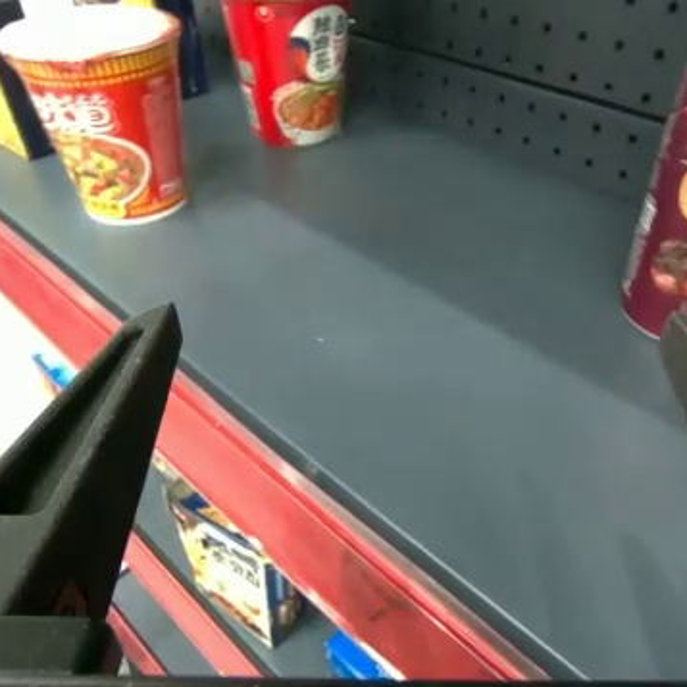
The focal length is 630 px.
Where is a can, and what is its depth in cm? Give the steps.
Position in the image: (287, 31)
Endpoints: (239, 73), (343, 73)
Size in the image = 343 − 239 = 104 px
Physical size ≈ 7.2 cm
Distance from the camera = focal length × physical size ÷ size in the image = 630 × 7.2 ÷ 104 = 43.6 cm
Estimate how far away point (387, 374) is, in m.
0.29
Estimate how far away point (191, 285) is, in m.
0.34
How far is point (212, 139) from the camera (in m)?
0.48
